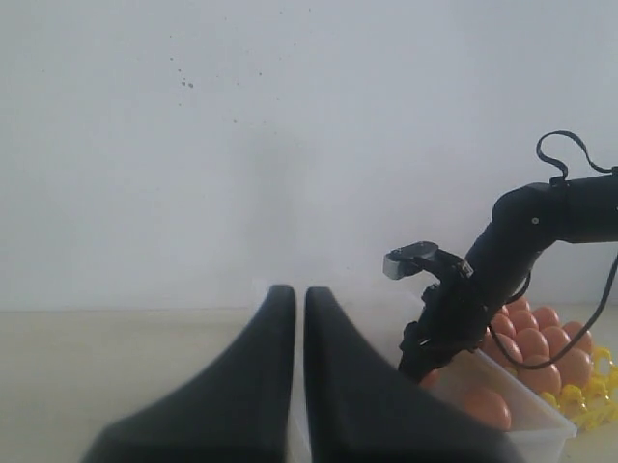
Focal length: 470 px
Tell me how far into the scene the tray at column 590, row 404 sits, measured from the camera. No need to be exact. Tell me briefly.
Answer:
The depth of the tray at column 590, row 404 is 50 cm.
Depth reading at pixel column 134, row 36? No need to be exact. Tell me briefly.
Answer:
The z-distance from the camera to pixel column 134, row 36 is 55 cm.
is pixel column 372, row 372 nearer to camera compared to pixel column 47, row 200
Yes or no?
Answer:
Yes
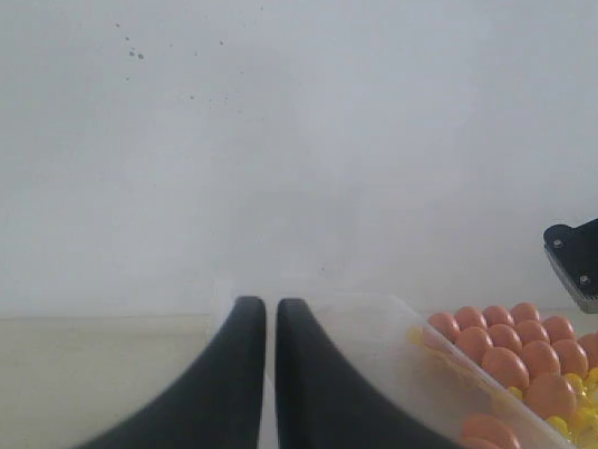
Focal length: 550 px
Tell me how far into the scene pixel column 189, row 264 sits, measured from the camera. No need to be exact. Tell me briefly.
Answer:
The depth of pixel column 189, row 264 is 65 cm.
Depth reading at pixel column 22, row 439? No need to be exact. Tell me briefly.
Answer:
The z-distance from the camera to pixel column 22, row 439 is 45 cm.
